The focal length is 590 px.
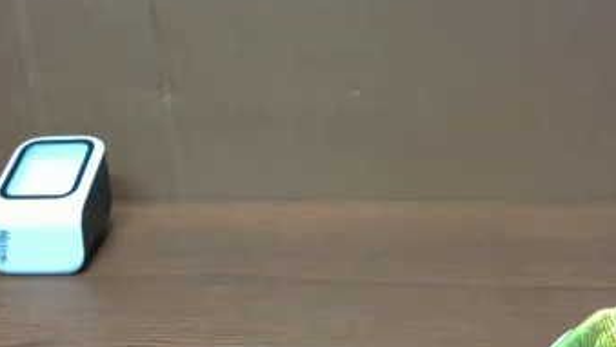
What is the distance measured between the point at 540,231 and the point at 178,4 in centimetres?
40.5

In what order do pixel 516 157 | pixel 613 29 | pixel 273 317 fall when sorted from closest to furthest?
pixel 273 317, pixel 613 29, pixel 516 157

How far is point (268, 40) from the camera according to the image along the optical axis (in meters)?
0.58

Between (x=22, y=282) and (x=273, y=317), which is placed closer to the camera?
(x=273, y=317)

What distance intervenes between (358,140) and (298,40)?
117 millimetres

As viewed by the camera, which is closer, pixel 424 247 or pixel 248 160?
pixel 424 247

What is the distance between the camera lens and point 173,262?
1.699ft

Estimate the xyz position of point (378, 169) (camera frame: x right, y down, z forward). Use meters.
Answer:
(0.073, -0.003, 0.627)

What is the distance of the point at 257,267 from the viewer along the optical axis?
506mm

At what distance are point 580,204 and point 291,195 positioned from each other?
0.29m

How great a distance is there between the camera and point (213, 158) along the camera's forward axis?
63.3cm

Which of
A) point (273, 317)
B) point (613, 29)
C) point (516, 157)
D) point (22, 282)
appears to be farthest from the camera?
point (516, 157)

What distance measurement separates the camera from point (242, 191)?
2.116ft

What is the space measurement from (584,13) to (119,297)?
480 mm

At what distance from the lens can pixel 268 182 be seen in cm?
64.0

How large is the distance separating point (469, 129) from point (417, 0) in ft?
0.45

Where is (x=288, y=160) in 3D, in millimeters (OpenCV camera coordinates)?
(-22, -12, 629)

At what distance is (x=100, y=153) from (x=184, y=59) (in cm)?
12.9

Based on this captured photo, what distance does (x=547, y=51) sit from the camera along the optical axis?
0.57m

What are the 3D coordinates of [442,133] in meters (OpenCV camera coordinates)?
(0.134, -0.039, 0.608)

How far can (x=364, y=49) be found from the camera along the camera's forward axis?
583 mm

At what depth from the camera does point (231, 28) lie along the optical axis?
1.910 ft

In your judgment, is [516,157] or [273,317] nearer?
[273,317]
